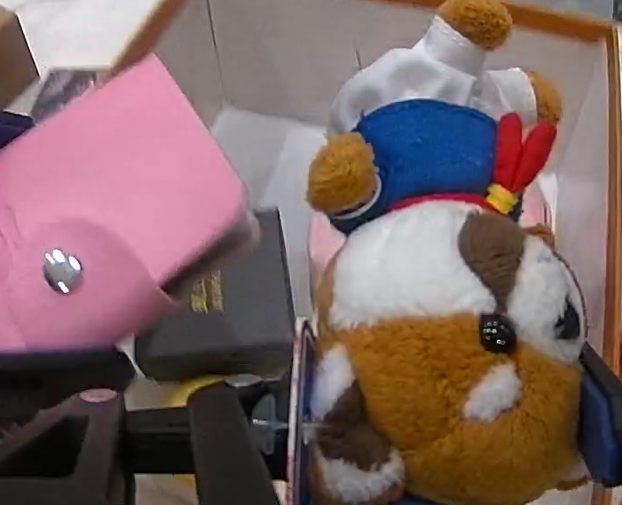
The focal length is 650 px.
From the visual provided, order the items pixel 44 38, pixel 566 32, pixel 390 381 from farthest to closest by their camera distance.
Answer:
pixel 44 38, pixel 566 32, pixel 390 381

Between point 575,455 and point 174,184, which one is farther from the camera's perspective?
point 174,184

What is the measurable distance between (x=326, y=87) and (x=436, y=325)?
0.928 feet

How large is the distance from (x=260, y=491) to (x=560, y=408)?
0.056 meters

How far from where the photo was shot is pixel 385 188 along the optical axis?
0.119 m

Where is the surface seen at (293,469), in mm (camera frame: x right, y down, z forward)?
(-4, 32, 93)

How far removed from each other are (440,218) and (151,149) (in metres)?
0.098

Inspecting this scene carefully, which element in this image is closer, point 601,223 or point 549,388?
point 549,388

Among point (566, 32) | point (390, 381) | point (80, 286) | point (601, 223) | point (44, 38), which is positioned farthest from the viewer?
point (44, 38)

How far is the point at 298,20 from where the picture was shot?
13.03 inches

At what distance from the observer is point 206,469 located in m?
0.075

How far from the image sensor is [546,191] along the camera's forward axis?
356mm

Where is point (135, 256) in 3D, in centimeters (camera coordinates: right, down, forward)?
(-4.5, 0.2, 16.5)

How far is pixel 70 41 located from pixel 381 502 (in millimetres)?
450

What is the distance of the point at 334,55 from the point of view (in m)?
0.344

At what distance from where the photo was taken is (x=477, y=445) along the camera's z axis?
9.7cm

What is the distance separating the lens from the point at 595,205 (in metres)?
0.255

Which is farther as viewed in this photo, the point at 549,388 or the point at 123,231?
the point at 123,231

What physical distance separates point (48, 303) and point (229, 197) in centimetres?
5.5

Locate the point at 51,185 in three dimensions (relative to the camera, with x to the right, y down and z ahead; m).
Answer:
(-0.073, -0.017, 0.173)

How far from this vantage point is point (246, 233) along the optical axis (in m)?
0.173

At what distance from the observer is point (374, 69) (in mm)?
128

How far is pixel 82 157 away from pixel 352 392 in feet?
0.370
